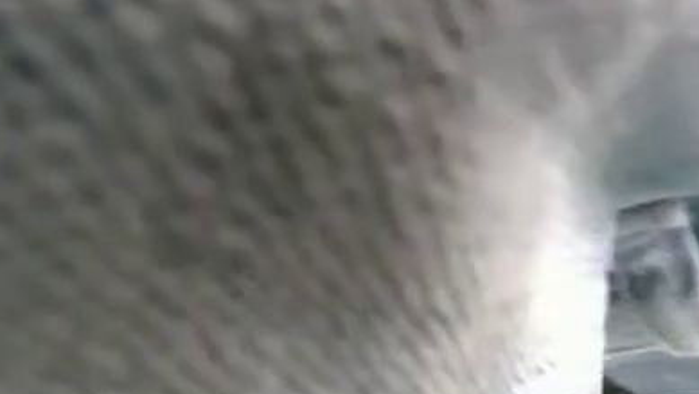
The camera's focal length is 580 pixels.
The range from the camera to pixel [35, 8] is 44 millimeters.
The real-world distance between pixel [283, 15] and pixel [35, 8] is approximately 19 millimeters.
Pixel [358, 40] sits 51 millimeters from the camera.
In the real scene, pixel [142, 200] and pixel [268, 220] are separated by 11 millimeters, point to point.
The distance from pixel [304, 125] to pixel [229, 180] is 8 millimeters.
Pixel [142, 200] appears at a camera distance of 48 millimeters.
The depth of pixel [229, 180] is 50 millimeters.
